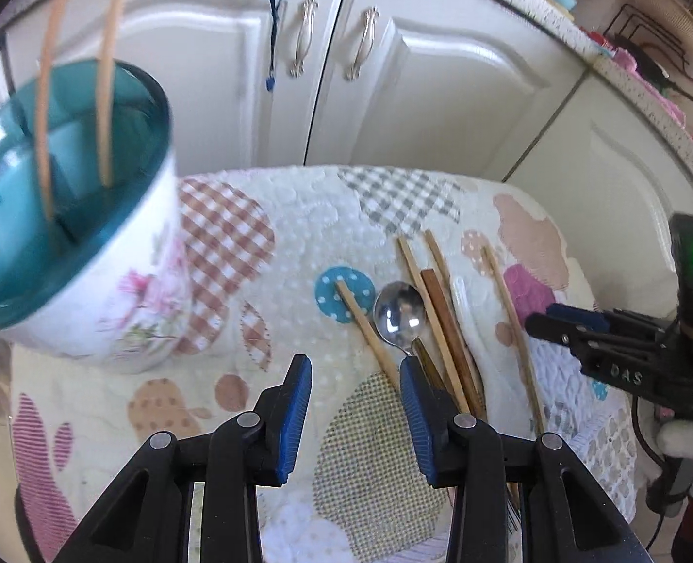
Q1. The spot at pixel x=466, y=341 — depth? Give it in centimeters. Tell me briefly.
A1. Estimated at 20.3 cm.

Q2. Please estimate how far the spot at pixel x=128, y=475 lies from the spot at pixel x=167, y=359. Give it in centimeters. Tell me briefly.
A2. Estimated: 11.5 cm.

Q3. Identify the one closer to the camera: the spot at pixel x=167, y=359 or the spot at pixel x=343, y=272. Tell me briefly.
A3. The spot at pixel x=167, y=359.

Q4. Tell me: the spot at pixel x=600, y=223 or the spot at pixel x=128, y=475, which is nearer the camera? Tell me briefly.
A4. Going with the spot at pixel x=128, y=475.

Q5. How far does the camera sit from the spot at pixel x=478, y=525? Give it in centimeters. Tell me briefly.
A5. Depth: 4.1 cm.

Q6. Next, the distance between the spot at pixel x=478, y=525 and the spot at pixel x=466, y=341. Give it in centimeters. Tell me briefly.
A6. ~17.4 cm

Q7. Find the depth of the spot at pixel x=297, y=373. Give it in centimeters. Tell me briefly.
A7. 10.4 cm.

